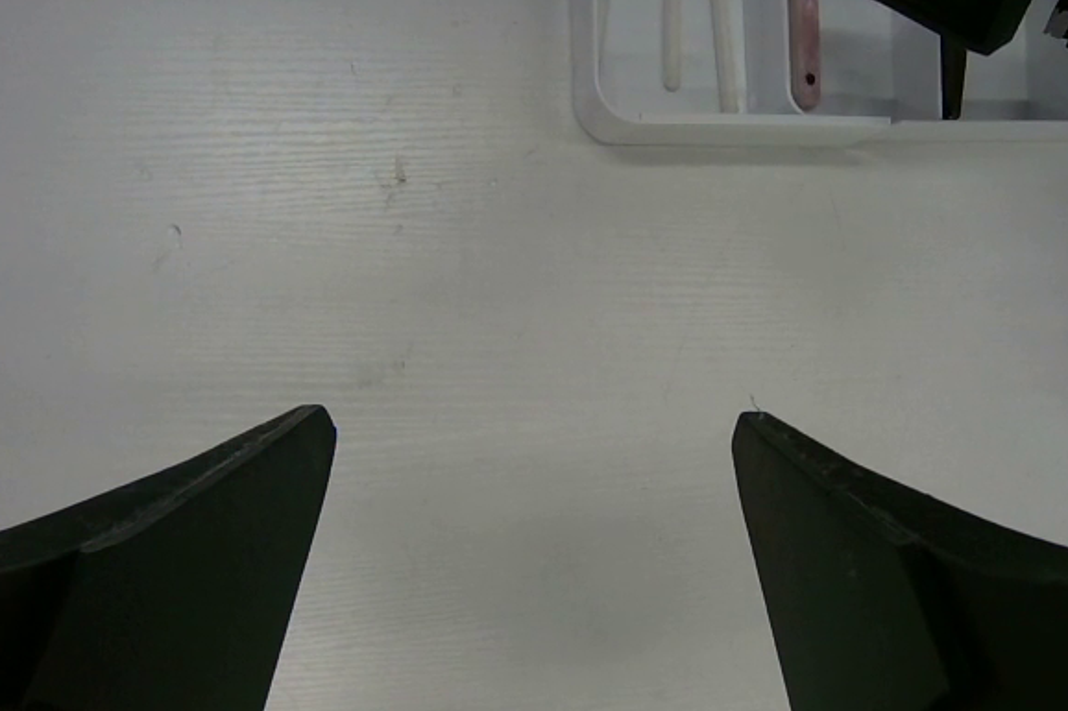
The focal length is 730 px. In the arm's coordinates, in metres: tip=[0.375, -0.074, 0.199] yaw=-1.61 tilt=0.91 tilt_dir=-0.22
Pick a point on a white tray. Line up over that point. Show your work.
White tray: at (1033, 91)
Where the gripper would land: (459, 383)
Offset right in the image ≈ 0.294 m
Offset up in the image ≈ 0.151 m
Image right, in the arm's axes = (cos(yaw), sin(yaw)) = (cos(-1.61), sin(-1.61)) = (-0.039, -0.999)
Image up, in the arm's axes = (-sin(yaw), cos(yaw)) = (0.999, -0.039)
Move = offset right * image right + offset up * image up = 0.294 * (-0.039, -0.999) + 0.151 * (0.999, -0.039) = (0.139, -0.300) m
Goal = tip + move = (0.375, -0.074) + (0.139, -0.300) = (0.514, -0.374) m
Length of the move = sqrt(0.139^2 + (-0.300)^2) = 0.331 m
Lined up before moving (within 0.02 m)? 0.331 >= 0.02, so no
